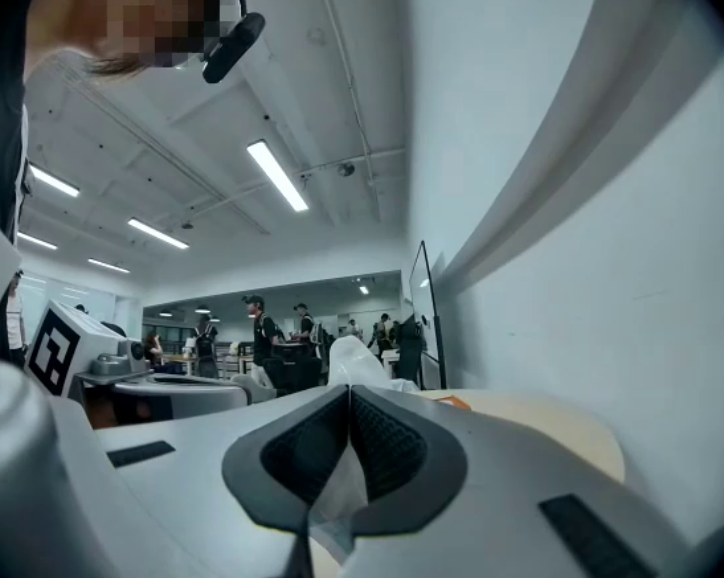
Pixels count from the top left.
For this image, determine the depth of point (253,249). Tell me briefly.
The camera sees point (253,249) at a depth of 3830 millimetres.

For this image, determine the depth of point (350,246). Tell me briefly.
The camera sees point (350,246) at a depth of 3574 millimetres.

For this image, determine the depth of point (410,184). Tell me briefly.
The camera sees point (410,184) at a depth of 2157 millimetres.

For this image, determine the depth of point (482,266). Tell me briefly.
The camera sees point (482,266) at a depth of 1123 millimetres.

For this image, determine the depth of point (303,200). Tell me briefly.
The camera sees point (303,200) at a depth of 2408 millimetres.

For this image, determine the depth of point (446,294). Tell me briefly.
The camera sees point (446,294) at a depth of 1964 millimetres.

